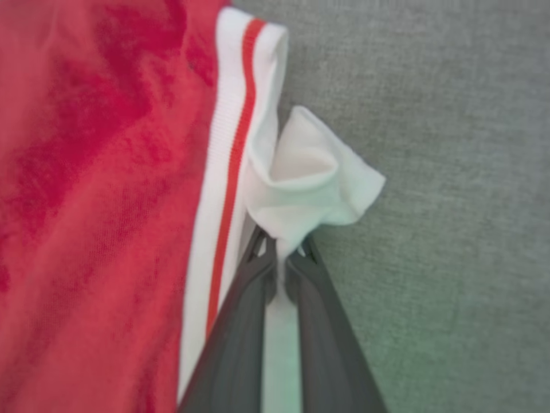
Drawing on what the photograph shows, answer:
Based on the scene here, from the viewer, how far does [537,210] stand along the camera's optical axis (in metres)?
0.083

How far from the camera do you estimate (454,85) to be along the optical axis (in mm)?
80

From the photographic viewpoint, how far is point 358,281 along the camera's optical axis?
9.1cm

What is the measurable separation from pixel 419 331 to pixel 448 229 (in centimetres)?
3.6

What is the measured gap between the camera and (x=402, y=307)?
9.1 centimetres

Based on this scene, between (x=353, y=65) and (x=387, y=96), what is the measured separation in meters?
0.014

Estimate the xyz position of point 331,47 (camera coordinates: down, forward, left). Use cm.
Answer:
(-4.9, 8.5, -1.7)

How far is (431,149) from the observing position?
83mm

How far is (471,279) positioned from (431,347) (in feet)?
0.087

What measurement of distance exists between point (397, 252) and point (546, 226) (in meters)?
0.046

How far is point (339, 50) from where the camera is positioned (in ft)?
0.275

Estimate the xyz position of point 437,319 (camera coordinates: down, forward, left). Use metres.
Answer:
(0.037, 0.091, -0.053)

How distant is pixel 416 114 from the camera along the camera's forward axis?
0.082 m

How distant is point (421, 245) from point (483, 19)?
6.9 cm

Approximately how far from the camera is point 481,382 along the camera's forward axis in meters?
0.093

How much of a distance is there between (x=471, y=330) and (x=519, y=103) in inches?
2.85

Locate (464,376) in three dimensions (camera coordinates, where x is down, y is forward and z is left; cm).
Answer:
(5.8, 9.3, -6.5)

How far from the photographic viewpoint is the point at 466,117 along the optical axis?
0.266 feet
